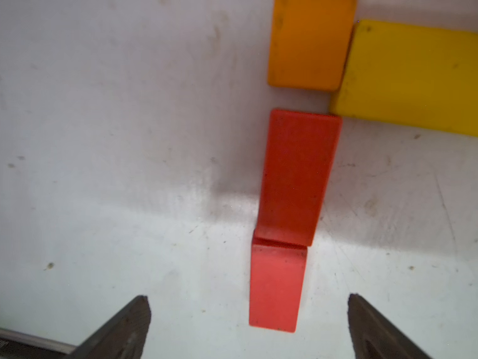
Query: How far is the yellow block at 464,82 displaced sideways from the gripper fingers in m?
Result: Best guess: 0.075 m right.
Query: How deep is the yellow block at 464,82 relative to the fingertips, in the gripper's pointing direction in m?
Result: 0.021 m forward.
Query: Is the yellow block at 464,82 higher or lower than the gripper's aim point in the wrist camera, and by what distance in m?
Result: Moving 0.086 m up aligns it.
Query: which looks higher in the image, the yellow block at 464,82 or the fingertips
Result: In the image, the yellow block at 464,82 appears higher than the fingertips.
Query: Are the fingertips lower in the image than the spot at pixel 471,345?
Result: No.
